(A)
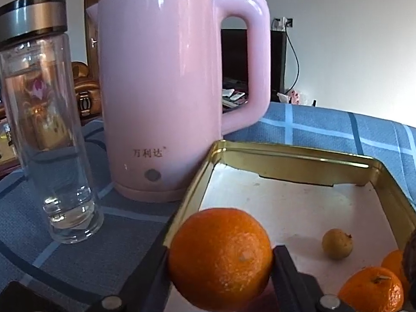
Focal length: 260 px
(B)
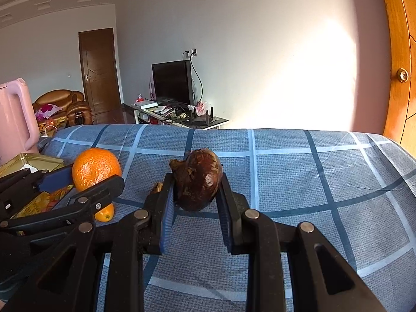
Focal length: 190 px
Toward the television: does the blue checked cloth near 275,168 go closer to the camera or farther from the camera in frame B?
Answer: farther
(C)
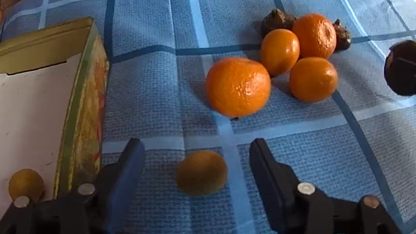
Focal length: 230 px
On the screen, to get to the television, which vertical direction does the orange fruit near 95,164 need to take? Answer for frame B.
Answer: up
